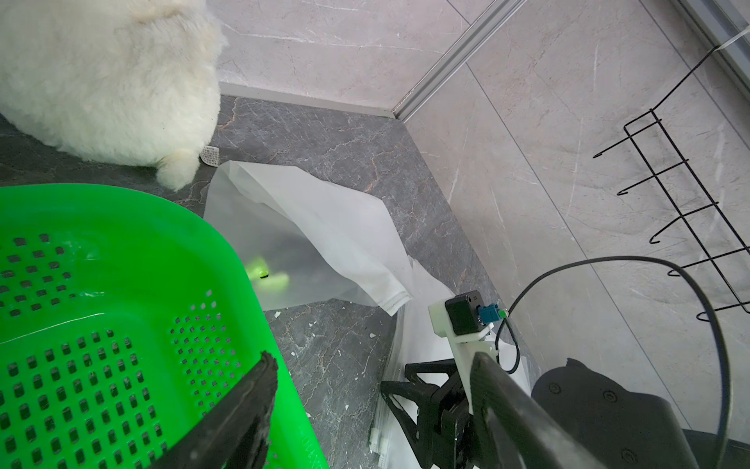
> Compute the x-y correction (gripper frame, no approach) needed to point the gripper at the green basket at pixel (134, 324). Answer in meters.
left: 0.170, down: 0.056
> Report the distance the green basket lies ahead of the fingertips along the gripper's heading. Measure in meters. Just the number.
0.074
